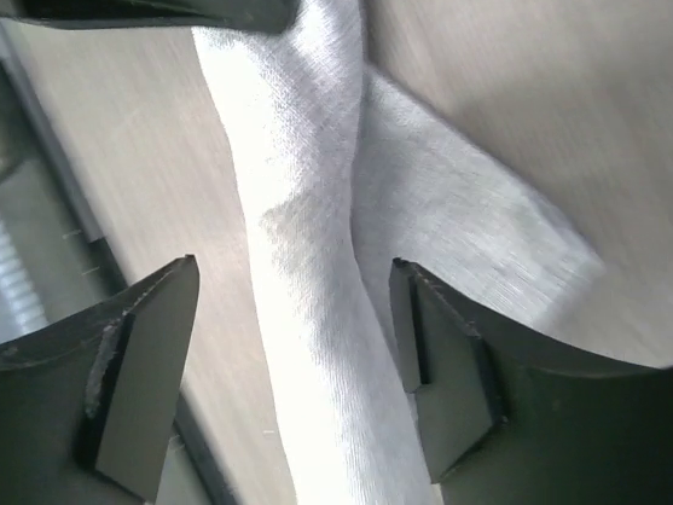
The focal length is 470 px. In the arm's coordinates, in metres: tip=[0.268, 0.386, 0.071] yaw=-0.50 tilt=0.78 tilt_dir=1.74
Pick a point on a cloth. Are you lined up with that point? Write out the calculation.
Cloth: at (375, 203)
Going straight down, the gripper lands at: (323, 252)
Error right in the image ≈ 0.005 m
Error up in the image ≈ 0.010 m
Image right, in the arm's axes = (cos(yaw), sin(yaw)) = (cos(-0.50), sin(-0.50)) = (0.878, -0.479)
Image up, in the arm's axes = (-sin(yaw), cos(yaw)) = (0.479, 0.878)
Move = error right · image right + error up · image up = 0.005 · (0.878, -0.479) + 0.010 · (0.479, 0.878) = (0.009, 0.006) m
Goal = tip + move = (0.268, 0.386) + (0.009, 0.006) = (0.277, 0.392) m
Distance to move = √(0.009² + 0.006²) = 0.011 m
Lined up (within 0.02 m)? 0.011 < 0.02, so yes
